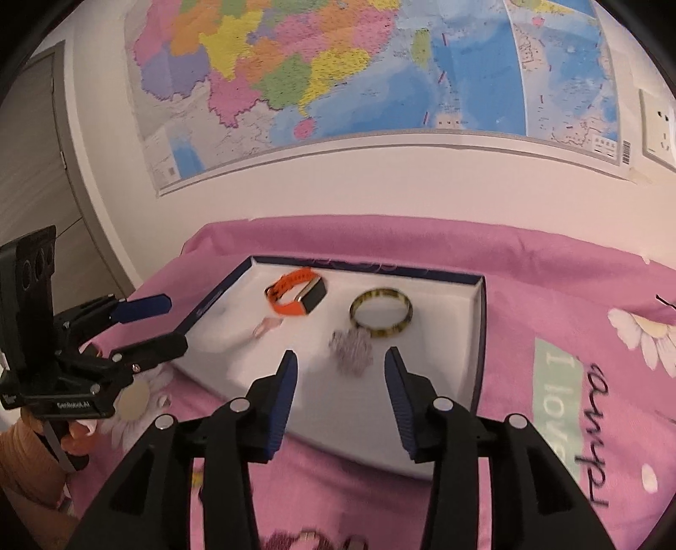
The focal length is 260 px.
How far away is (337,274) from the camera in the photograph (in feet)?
0.97

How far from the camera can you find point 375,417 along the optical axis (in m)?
0.17

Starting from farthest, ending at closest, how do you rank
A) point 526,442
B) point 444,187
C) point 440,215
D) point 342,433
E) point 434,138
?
point 440,215 → point 444,187 → point 434,138 → point 342,433 → point 526,442

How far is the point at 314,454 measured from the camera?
0.16m

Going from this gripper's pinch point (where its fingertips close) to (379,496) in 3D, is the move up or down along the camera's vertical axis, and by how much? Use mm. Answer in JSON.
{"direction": "down", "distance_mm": 93}

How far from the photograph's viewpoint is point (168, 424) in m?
0.06

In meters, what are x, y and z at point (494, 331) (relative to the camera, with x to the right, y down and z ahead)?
(0.141, 0.035, 0.204)

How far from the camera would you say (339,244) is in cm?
36.5

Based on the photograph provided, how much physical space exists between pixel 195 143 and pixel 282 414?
520 millimetres

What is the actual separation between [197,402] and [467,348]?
254 millimetres

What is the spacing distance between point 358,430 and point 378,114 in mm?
321

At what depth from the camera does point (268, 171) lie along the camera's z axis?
370 mm

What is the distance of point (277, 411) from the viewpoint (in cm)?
8.1

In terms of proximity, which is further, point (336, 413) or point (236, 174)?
point (236, 174)

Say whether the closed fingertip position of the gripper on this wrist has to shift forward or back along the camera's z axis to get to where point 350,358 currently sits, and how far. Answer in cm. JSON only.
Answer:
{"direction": "forward", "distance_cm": 8.7}

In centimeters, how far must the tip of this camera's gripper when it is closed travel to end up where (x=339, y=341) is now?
10.5

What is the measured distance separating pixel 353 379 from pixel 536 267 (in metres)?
0.25

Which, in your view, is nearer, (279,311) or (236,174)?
(279,311)

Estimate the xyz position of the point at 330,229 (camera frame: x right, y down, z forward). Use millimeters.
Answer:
(-14, -90, 363)

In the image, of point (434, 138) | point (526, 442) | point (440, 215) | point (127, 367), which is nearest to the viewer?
point (526, 442)

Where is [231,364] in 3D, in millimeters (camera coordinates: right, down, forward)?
(-109, 72, 239)

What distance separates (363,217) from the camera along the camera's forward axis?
0.34 meters

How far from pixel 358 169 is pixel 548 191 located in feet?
0.80

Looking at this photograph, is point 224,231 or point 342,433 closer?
point 342,433

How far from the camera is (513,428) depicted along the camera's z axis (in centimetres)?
5.9

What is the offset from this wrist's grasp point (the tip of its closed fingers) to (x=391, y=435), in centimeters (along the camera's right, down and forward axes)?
(3.5, 6.3, 3.0)

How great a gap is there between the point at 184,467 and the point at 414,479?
5.10 inches
